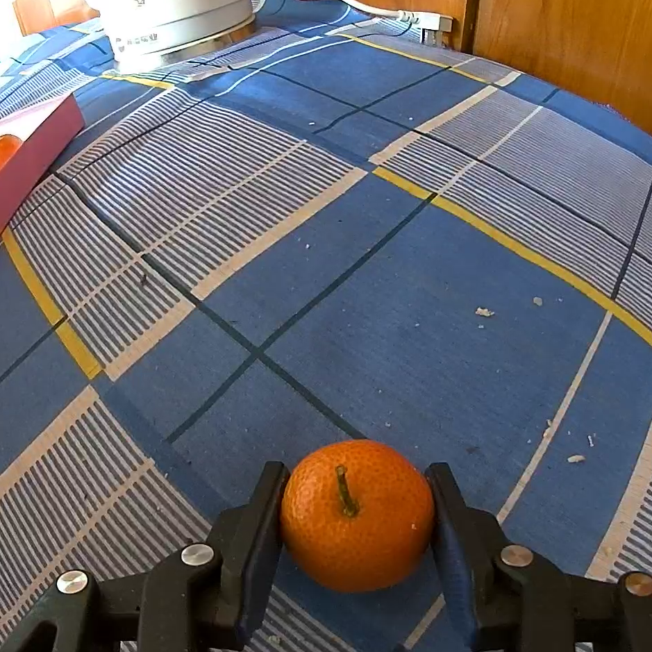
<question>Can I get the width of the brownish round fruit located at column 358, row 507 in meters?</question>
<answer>Somewhere near 0.036 m.</answer>
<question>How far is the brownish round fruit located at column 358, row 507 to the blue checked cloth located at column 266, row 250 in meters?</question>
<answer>Roughly 0.116 m.</answer>
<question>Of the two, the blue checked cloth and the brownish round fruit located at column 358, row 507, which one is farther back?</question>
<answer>The blue checked cloth is further.</answer>
